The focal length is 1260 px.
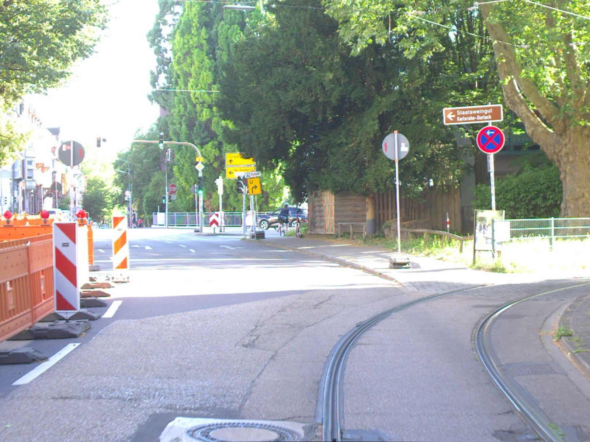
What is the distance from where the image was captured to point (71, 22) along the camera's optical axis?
150 ft

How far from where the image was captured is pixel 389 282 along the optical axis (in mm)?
24361

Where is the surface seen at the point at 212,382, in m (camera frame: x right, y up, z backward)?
(-0.73, -1.41, -11.17)

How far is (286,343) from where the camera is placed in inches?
564

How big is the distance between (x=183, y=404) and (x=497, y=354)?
4469 mm

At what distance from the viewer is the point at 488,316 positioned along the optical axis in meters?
17.3

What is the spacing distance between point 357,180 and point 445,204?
3840 millimetres

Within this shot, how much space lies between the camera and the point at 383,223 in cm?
4707

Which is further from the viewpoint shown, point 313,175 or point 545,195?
point 313,175

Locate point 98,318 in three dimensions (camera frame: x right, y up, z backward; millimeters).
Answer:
(-2506, -1230, -16157)

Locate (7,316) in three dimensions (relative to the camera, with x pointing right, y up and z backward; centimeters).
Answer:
(-283, -93, -1249)

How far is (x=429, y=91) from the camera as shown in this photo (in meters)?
45.5

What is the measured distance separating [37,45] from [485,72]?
16829mm

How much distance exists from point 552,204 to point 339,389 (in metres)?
31.0

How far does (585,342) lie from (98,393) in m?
5.45

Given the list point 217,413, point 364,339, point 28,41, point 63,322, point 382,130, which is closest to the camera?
point 217,413

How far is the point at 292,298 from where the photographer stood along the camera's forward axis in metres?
20.0

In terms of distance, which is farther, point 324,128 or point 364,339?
point 324,128

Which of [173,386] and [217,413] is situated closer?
[217,413]

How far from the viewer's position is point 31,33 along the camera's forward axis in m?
50.9

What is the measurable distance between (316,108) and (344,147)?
2.83 meters

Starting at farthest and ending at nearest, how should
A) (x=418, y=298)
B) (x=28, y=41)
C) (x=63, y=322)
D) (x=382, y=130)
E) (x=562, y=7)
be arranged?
(x=28, y=41) > (x=382, y=130) > (x=562, y=7) > (x=418, y=298) > (x=63, y=322)

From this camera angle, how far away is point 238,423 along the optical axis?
895 centimetres
